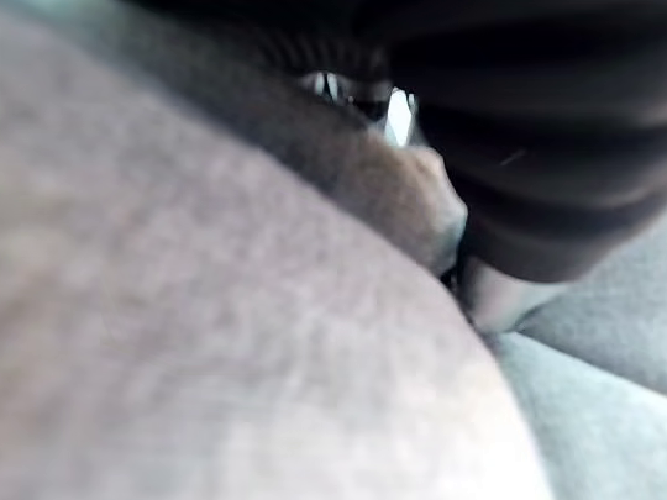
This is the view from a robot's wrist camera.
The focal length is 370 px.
the surface at (267,252) depth estimate - 7.0 centimeters
the dark cover at (534,95) z-depth - 4.6 centimeters
the dark cover at (534,95) ↔ the grey fabric at (190,354) distance - 5.9 centimeters
the surface at (127,88) → the surface at (241,187) length - 2.5 centimeters
dist the surface at (227,177) to the surface at (241,79) - 2.3 centimeters
lens-to-grey fabric at (190,354) distance - 5.6 centimeters
the surface at (320,357) distance from viewpoint - 6.7 centimeters
